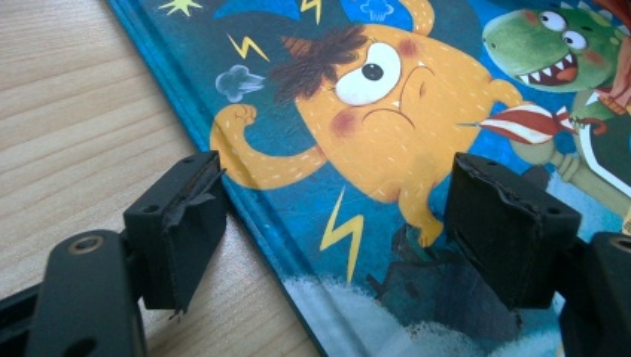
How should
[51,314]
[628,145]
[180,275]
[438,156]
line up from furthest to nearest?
1. [628,145]
2. [438,156]
3. [180,275]
4. [51,314]

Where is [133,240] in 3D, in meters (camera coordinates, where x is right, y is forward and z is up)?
(-0.036, 0.064, -0.012)

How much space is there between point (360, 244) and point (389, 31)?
3.91 inches

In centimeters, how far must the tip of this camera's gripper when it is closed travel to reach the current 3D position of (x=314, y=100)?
3.7

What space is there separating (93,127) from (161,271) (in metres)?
0.071

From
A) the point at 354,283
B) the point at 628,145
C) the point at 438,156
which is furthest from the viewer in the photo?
the point at 628,145

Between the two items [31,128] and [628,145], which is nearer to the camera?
[31,128]

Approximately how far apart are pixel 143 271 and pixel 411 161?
84 millimetres

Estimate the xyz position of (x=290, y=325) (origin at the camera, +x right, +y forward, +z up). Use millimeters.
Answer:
(-7, 92, -42)

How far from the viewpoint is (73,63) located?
11.9 cm

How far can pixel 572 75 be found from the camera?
0.493 feet

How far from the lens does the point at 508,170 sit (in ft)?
0.277

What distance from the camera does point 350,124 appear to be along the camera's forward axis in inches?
4.43

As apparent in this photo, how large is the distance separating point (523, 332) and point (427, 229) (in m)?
0.038

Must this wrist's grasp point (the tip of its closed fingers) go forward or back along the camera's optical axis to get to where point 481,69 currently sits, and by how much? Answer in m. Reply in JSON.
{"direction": "forward", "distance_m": 0.028}

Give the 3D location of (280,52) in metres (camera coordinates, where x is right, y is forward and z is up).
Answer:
(-0.013, 0.124, 0.049)

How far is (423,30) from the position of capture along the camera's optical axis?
147 millimetres

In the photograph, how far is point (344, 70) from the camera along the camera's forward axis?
0.411ft

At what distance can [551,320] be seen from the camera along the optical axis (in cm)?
9.4

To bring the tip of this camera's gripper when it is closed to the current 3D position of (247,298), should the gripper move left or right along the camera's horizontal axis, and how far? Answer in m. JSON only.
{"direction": "left", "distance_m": 0.029}

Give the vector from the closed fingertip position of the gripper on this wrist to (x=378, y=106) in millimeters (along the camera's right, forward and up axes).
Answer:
(14, 6, 34)

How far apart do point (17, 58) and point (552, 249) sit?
0.567 feet

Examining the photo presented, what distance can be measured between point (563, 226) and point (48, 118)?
0.148 meters

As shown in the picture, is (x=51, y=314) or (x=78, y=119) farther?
(x=78, y=119)

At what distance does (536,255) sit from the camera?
0.221 ft

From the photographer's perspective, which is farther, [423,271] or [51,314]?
[423,271]

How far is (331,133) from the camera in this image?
0.357 ft
